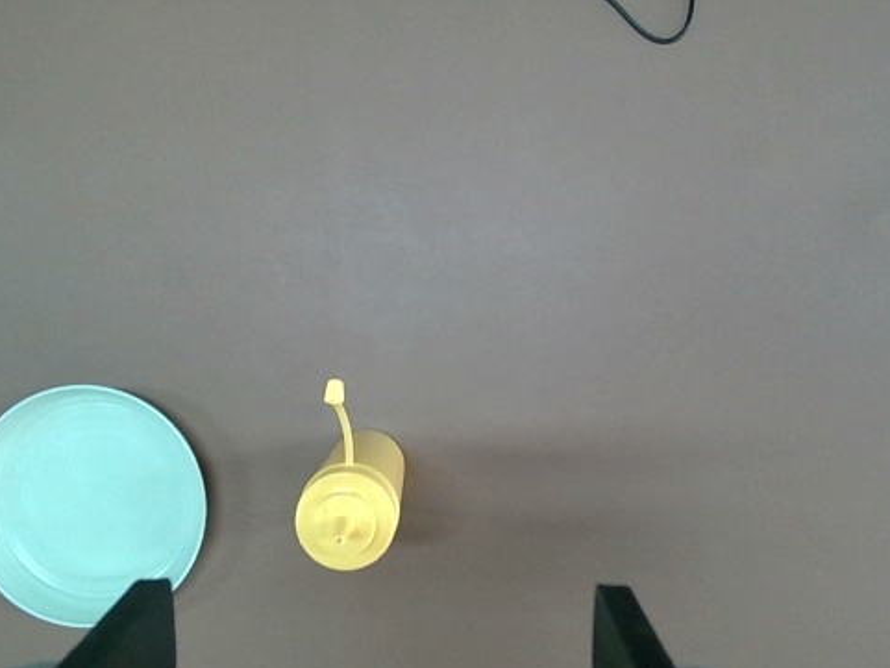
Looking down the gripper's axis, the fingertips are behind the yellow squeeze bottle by 25.8cm.
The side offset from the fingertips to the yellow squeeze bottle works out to 4.0cm left.
